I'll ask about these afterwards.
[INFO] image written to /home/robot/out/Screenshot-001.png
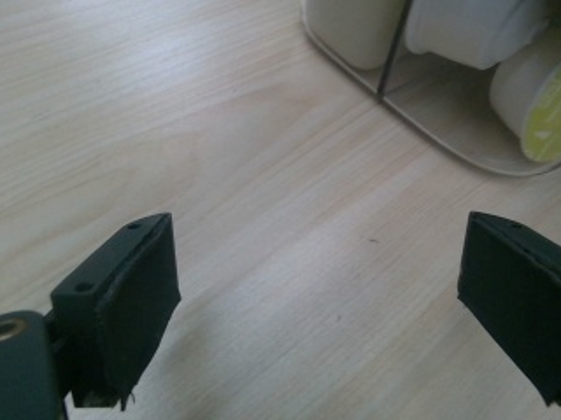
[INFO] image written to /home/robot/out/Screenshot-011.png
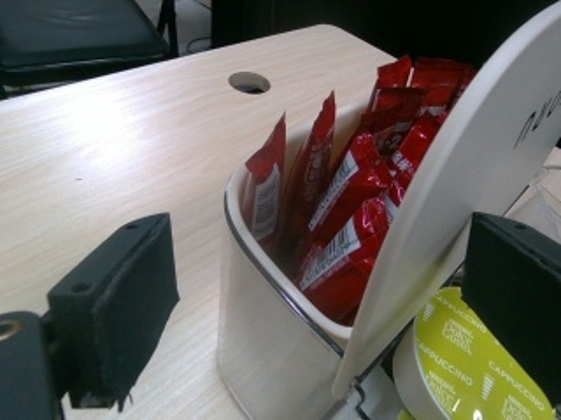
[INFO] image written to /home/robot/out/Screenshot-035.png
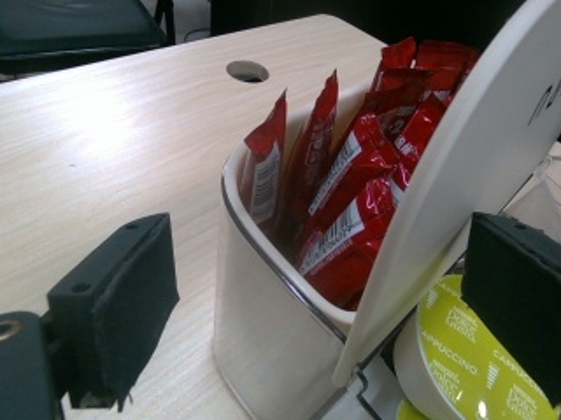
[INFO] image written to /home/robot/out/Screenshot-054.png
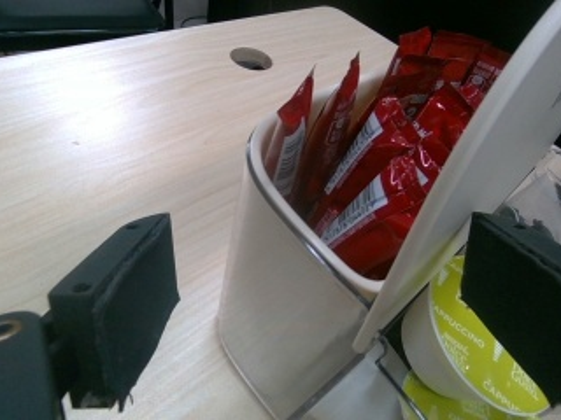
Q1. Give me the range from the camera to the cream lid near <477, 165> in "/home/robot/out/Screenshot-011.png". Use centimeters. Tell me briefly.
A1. Roughly 8.1 cm.

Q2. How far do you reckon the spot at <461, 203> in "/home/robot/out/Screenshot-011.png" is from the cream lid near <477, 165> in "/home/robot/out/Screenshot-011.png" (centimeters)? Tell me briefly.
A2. approx 1.2 cm

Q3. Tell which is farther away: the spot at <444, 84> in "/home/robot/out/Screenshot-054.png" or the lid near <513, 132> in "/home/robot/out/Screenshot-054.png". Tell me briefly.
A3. The spot at <444, 84> in "/home/robot/out/Screenshot-054.png" is the farther one.

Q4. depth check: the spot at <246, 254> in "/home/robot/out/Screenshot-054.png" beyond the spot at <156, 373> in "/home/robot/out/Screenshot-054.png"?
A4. No

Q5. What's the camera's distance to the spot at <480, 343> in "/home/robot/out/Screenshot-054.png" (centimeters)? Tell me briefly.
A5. Roughly 12.2 cm.

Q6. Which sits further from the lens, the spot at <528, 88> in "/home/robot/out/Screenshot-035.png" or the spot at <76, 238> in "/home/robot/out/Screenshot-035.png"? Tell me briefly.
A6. The farther one is the spot at <76, 238> in "/home/robot/out/Screenshot-035.png".

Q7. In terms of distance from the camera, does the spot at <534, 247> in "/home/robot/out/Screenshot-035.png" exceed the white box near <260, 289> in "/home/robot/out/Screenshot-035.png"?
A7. No

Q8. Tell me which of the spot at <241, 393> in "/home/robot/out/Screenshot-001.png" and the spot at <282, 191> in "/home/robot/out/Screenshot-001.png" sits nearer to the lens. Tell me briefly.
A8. The spot at <241, 393> in "/home/robot/out/Screenshot-001.png" is nearer the lens.

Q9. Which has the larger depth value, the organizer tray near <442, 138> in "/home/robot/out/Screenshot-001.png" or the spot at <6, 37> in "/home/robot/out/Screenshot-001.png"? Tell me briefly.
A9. It's the spot at <6, 37> in "/home/robot/out/Screenshot-001.png".

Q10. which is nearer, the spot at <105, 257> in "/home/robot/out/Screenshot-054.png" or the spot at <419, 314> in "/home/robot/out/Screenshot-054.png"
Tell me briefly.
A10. Pretty sure it's the spot at <105, 257> in "/home/robot/out/Screenshot-054.png".

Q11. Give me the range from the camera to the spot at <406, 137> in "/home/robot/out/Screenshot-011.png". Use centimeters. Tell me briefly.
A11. Somewhere near 18.1 cm.

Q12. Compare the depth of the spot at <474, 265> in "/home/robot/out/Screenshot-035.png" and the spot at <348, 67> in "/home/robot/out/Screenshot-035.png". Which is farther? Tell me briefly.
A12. The spot at <348, 67> in "/home/robot/out/Screenshot-035.png" is farther.

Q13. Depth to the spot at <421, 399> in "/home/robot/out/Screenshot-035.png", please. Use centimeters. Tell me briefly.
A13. Estimated at 12.4 cm.

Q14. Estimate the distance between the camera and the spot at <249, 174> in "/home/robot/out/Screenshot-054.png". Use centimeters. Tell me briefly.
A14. 12.1 cm, roughly.

